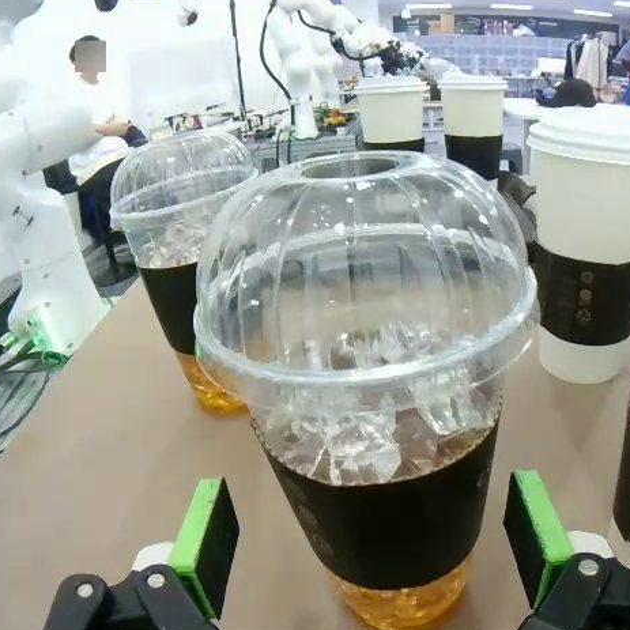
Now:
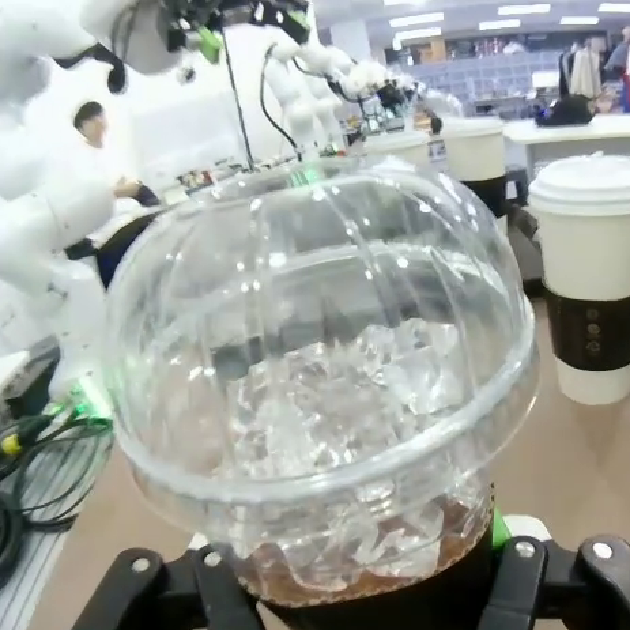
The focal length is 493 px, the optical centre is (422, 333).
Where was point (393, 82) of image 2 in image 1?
[397, 44]
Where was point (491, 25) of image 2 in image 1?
[503, 5]
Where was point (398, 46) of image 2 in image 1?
[406, 15]
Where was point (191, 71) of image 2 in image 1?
[193, 13]
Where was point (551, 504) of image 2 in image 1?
hidden
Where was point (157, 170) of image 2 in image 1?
[147, 111]
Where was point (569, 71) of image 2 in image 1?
[576, 58]
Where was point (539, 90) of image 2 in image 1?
[544, 74]
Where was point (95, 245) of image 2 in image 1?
[78, 181]
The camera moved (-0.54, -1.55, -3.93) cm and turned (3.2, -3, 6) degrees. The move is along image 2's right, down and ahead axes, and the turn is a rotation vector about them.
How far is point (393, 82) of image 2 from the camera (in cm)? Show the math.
Same point in image 1: (397, 44)
Lens distortion: too large to triangulate
Estimated depth ≈ 225.8 cm
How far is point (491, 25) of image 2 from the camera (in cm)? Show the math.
Same point in image 1: (503, 5)
Lens distortion: too large to triangulate
Estimated depth ≈ 541.7 cm
